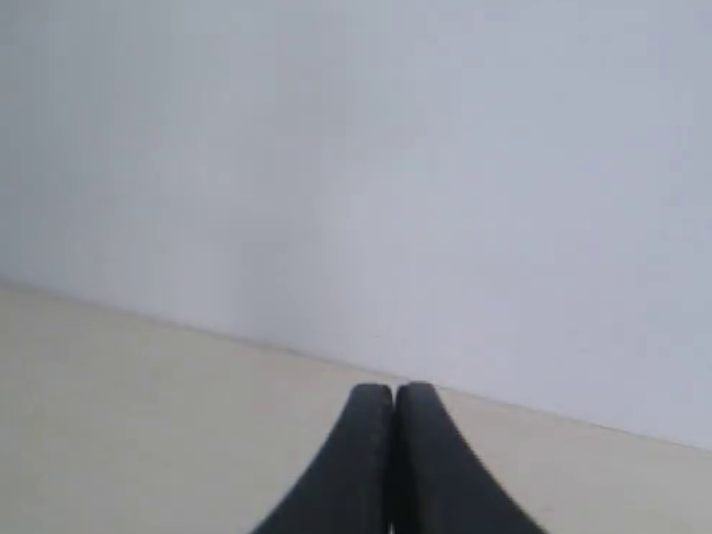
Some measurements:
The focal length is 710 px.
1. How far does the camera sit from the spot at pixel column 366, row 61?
Roughly 656 mm from the viewpoint.
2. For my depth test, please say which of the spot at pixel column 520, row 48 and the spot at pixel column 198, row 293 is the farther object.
The spot at pixel column 198, row 293 is the farther one.
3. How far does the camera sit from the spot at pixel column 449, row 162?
Estimated at 673 mm.
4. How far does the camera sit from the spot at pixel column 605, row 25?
The spot at pixel column 605, row 25 sits about 588 mm away.
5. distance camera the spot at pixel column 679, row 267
653 mm from the camera.
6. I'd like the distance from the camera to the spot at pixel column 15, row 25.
Maybe 738 mm.
